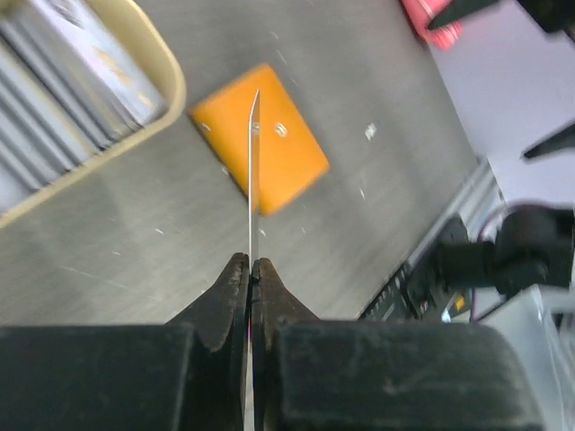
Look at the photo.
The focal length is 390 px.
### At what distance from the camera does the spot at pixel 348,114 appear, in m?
It's 0.464 metres away.

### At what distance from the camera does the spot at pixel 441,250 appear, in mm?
About 511 millimetres.

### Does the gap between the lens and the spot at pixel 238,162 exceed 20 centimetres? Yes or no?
Yes

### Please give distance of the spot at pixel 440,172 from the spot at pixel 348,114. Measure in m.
About 0.214 metres apart.

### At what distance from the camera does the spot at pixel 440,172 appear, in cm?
Depth: 59.9 centimetres.

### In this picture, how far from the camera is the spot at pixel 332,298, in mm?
Somewhere near 378 millimetres.

